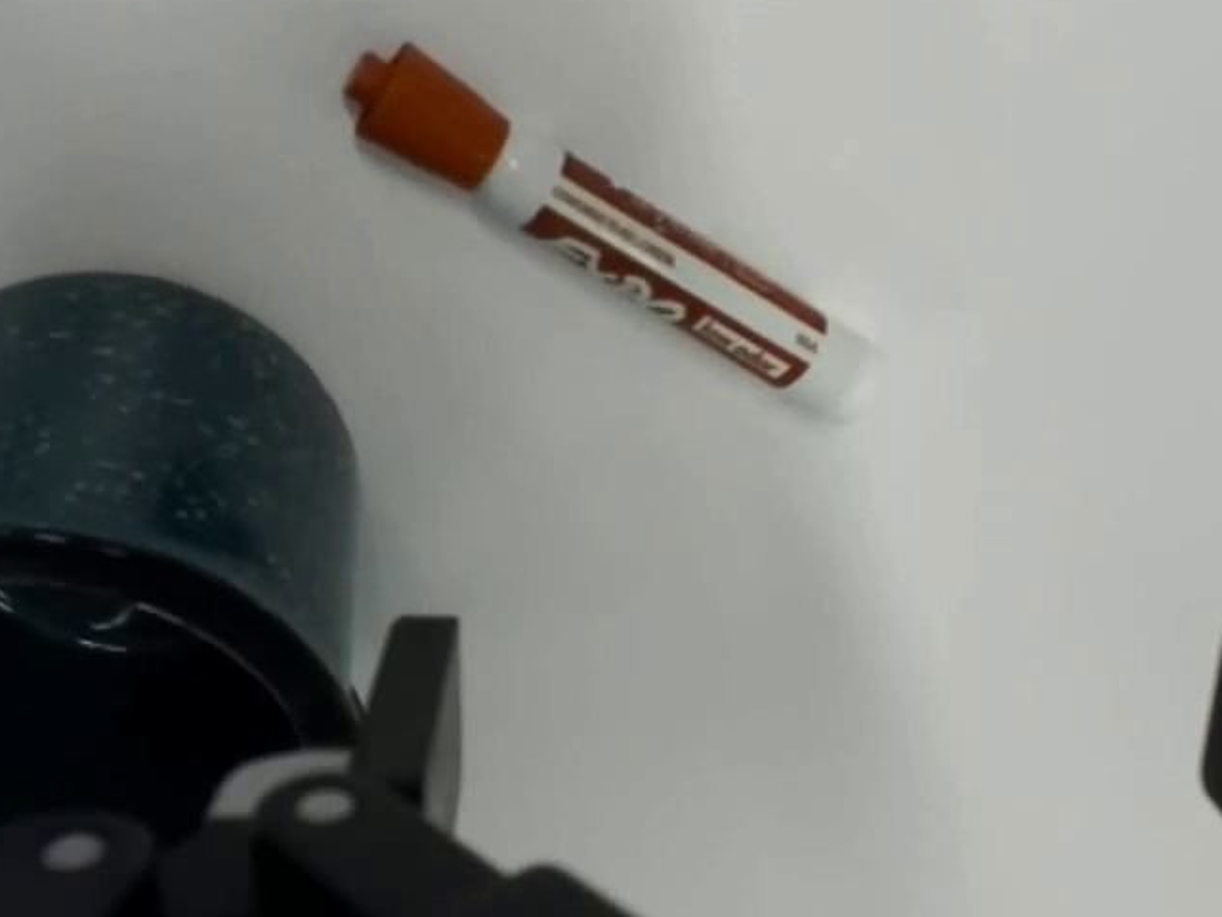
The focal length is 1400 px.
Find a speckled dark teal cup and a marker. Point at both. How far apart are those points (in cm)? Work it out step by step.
Speckled dark teal cup: pixel (41, 637), depth ≈ 28.3 cm
Marker: pixel (430, 121), depth ≈ 25.3 cm
Gap across the image ≈ 12.6 cm
Depth gap = 28.3 - 25.3 = 3.0 cm
Total distance = √(gap across the image² + depth gap²) = √(12.6² + 3.0²) = 13.0 cm
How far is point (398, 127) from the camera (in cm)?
25.3
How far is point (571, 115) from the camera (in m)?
0.262
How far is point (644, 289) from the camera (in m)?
0.278
